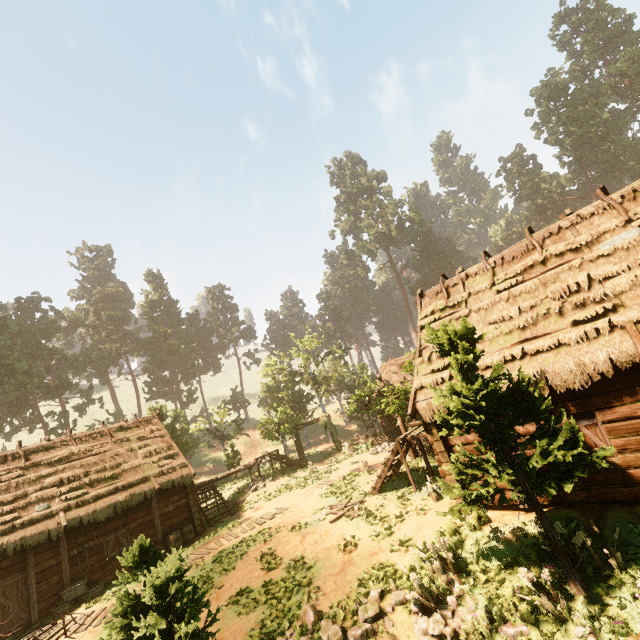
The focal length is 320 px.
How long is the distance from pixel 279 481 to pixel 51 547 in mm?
13387

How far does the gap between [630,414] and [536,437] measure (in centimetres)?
262

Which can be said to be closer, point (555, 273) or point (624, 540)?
point (624, 540)

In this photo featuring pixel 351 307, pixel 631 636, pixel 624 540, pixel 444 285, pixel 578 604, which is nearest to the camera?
pixel 631 636

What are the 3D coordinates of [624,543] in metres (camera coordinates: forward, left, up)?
(7.16, -6.81, -5.00)

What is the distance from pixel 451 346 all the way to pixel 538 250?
6.27m

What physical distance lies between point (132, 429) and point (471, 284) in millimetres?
22353

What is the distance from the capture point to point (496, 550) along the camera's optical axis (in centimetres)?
842

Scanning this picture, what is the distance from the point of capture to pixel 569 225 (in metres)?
11.0

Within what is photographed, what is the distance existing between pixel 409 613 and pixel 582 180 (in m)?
77.3

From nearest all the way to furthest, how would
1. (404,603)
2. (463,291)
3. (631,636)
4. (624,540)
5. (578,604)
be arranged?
(631,636)
(578,604)
(624,540)
(404,603)
(463,291)

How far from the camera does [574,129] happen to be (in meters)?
50.2

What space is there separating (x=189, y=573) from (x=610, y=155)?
270 feet

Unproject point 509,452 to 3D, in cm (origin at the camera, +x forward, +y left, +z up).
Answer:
(741, -439, -307)

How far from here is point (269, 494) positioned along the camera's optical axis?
21219 millimetres

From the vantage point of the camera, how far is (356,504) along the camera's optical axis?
13688 mm

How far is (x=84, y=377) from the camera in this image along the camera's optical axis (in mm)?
55688

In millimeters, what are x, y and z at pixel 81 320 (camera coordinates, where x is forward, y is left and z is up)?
(56719, 42273, -89)

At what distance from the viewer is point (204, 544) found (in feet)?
54.0

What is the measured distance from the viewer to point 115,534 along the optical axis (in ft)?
53.3

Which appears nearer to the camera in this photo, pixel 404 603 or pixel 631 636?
pixel 631 636

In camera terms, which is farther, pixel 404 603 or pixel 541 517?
pixel 404 603

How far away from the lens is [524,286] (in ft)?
35.2
